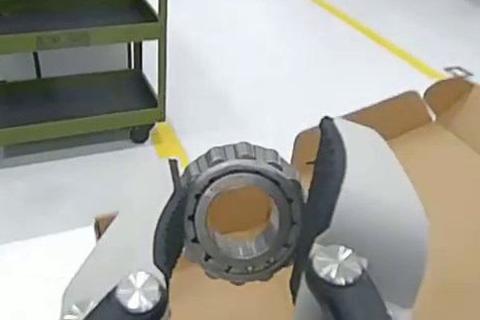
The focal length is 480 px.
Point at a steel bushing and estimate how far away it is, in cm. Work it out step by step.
Pixel: (239, 248)
Opposite edges: (239, 144), (247, 281)
Apparent size = √((247 − 239)² + (281 − 144)²) = 137 px
Real size ≈ 3.5 cm
Depth = focal length × real size ÷ apparent size = 480 × 3.5 ÷ 137 = 12.3 cm
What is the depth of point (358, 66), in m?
2.256
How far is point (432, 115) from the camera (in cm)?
57.6
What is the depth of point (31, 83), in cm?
174.5
